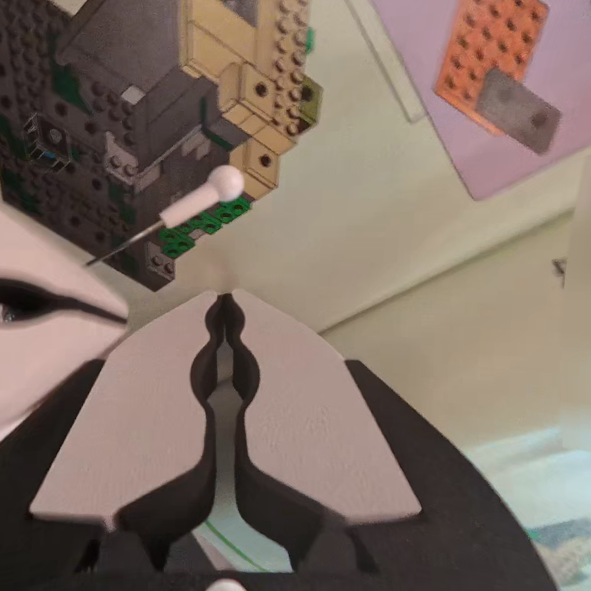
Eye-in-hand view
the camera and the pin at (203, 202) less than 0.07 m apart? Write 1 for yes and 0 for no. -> 0
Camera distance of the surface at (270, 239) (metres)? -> 0.116
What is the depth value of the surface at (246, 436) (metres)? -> 0.074
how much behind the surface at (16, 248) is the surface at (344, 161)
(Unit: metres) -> 0.028
